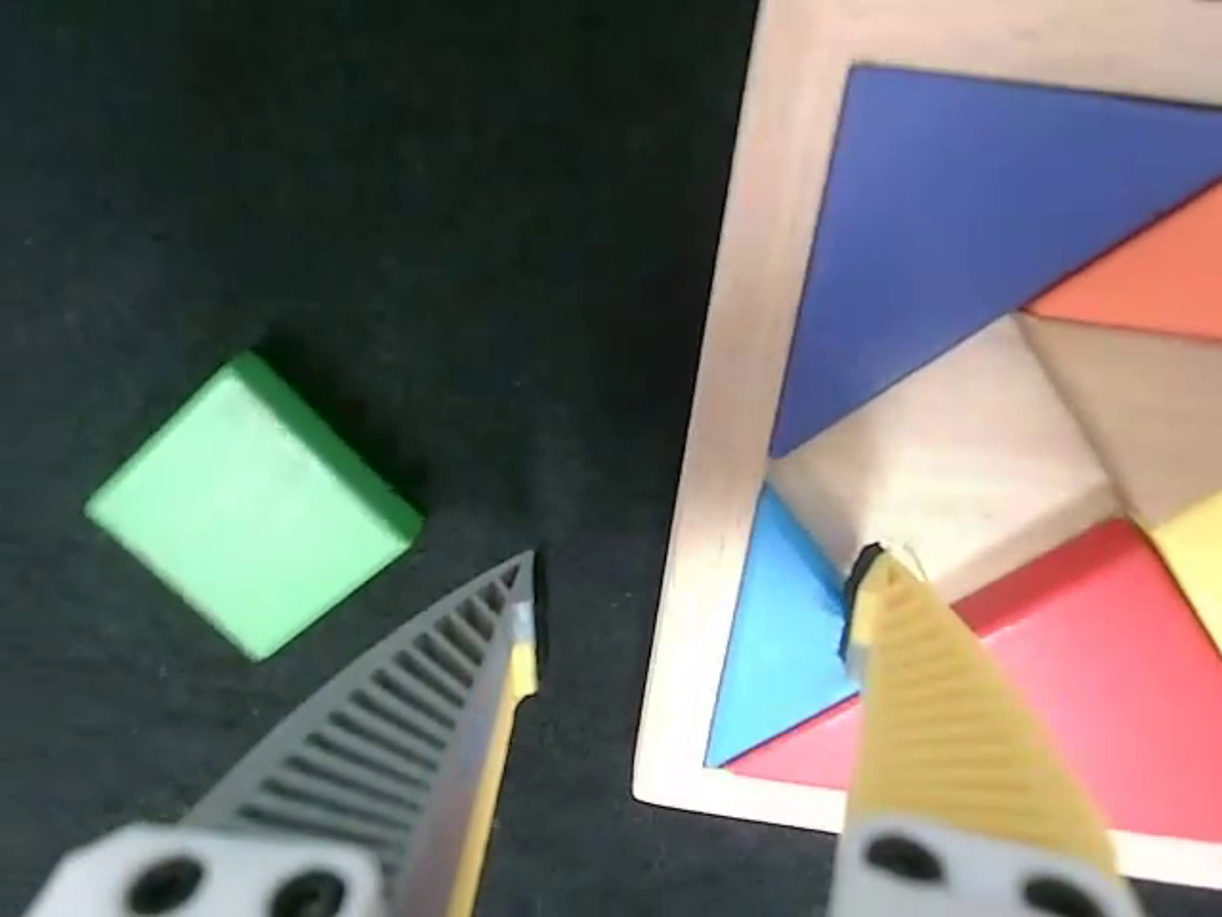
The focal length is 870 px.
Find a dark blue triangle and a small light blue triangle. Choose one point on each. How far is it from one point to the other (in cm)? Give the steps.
Dark blue triangle: pixel (974, 213), depth: about 10.3 cm
Small light blue triangle: pixel (783, 640), depth: about 12.9 cm
Gap across the image: about 5.9 cm
Depth gap = 12.9 - 10.3 = 2.6 cm
Straight-line distance = sqrt(gap across the image^2 + depth gap^2) = sqrt(5.9^2 + 2.6^2) = 6.4 cm
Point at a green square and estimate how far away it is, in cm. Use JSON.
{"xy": [251, 505], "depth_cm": 12.5}
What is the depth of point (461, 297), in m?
0.12
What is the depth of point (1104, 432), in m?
0.11
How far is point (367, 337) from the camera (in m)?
0.12
